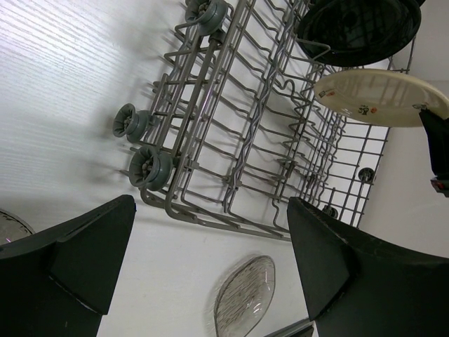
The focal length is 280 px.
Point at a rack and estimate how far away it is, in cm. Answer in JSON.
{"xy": [248, 138], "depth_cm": 38.0}
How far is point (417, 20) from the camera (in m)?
0.339
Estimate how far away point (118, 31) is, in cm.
23.6
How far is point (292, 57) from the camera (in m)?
0.404
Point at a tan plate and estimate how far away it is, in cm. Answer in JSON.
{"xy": [372, 96], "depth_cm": 35.0}
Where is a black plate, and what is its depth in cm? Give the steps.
Pixel: (365, 31)
Edge pixels: (297, 33), (415, 33)
Size in the image = 415 - 297 = 118 px
Real size ≈ 15.1 cm
Depth = focal length * real size / size in the image = 280 * 15.1 / 118 = 35.8 cm
